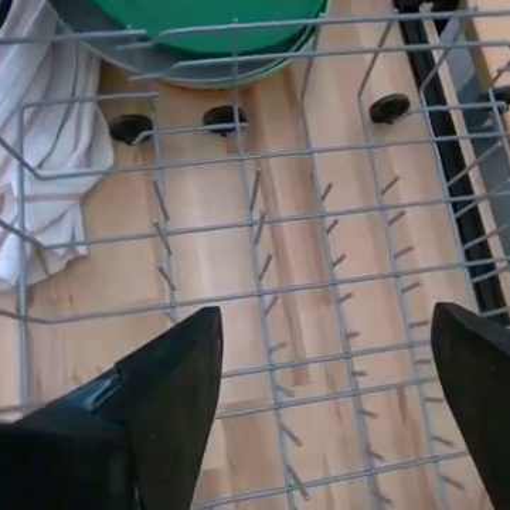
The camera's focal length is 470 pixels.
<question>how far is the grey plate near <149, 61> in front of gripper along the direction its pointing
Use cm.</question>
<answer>About 37.1 centimetres.</answer>
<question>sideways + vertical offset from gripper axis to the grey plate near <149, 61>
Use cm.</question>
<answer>Left 13.7 centimetres and up 7.4 centimetres.</answer>
